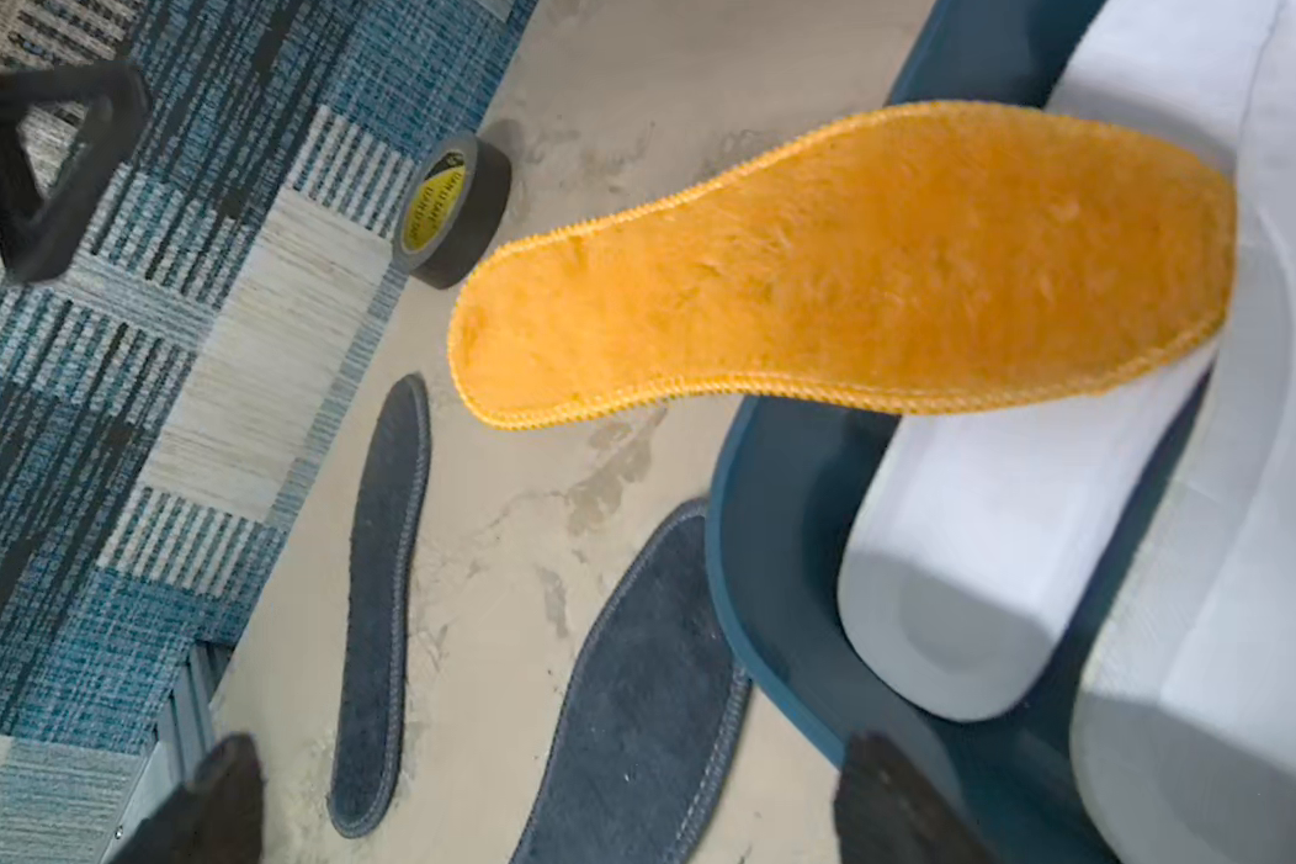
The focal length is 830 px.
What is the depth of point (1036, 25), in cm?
25.3
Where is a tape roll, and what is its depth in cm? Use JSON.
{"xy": [453, 210], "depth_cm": 56.2}
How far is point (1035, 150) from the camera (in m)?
0.21
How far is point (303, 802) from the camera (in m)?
0.48
